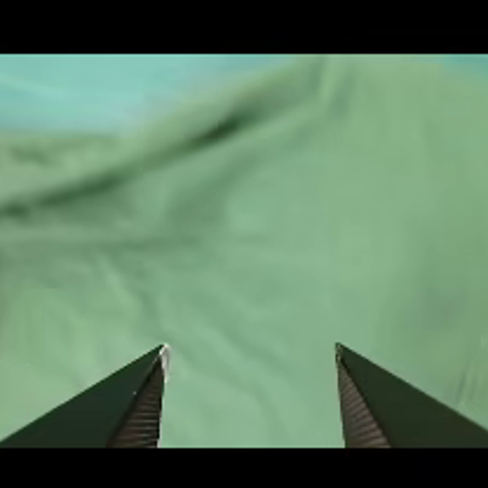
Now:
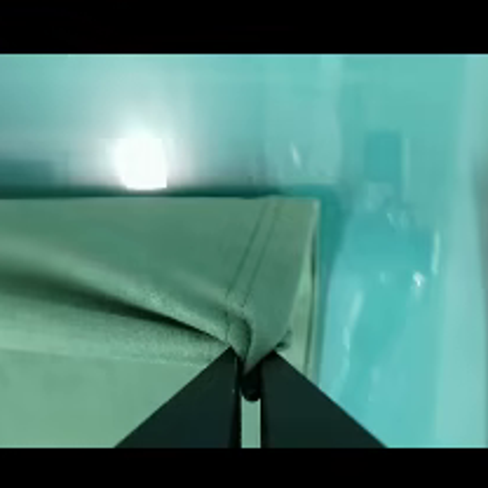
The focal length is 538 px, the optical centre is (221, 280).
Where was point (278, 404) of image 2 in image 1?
on the gripper
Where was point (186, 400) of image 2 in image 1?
on the gripper
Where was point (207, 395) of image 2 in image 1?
on the gripper
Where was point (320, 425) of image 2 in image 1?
on the gripper
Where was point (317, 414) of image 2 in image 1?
on the gripper
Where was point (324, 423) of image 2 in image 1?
on the gripper
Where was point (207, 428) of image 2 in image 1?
on the gripper
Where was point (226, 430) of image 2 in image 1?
on the gripper
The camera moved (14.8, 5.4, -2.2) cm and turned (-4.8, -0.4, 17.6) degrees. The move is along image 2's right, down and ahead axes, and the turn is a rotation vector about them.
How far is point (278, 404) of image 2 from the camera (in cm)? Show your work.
Same point in image 1: it moves with the camera, so can't triangulate
Estimated depth ≈ 12.7 cm
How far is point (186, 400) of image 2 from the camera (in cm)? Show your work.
Same point in image 1: it moves with the camera, so can't triangulate
Estimated depth ≈ 12.7 cm
